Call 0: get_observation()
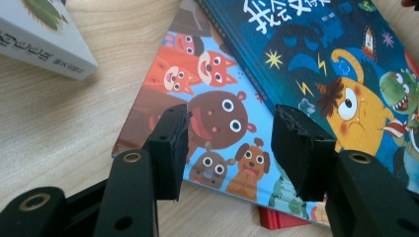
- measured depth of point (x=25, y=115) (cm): 13.0
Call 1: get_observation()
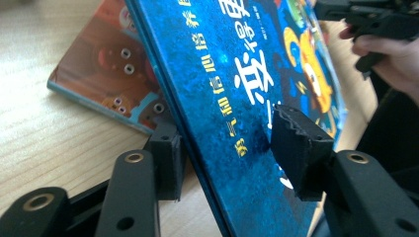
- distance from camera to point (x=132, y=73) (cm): 13.0
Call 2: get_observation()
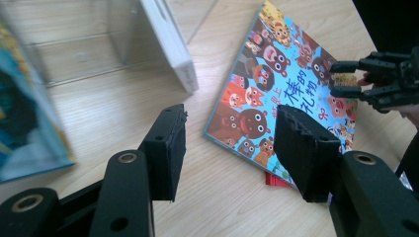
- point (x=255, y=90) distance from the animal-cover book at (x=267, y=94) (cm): 2.1
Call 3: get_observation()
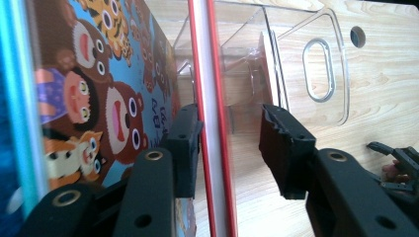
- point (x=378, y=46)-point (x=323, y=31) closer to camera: point (x=323, y=31)
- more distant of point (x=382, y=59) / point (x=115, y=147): point (x=382, y=59)
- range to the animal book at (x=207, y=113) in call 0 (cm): 15.0
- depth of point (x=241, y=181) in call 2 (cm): 28.9
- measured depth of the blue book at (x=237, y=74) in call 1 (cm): 10.9
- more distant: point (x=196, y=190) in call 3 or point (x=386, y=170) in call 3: point (x=386, y=170) in call 3
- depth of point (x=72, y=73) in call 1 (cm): 11.2
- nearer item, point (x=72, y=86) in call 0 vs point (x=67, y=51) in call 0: point (x=67, y=51) in call 0
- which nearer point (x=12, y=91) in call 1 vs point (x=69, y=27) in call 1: point (x=12, y=91) in call 1
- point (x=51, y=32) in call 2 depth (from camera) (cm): 23.2
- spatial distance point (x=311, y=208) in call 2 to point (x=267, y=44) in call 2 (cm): 26.5
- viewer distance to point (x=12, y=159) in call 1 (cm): 10.8
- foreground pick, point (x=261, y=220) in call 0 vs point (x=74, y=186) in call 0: point (x=74, y=186) in call 0
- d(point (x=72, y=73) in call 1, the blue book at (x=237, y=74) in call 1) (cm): 8.6
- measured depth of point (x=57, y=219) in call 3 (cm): 4.7
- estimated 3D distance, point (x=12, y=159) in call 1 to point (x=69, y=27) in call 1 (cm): 8.3
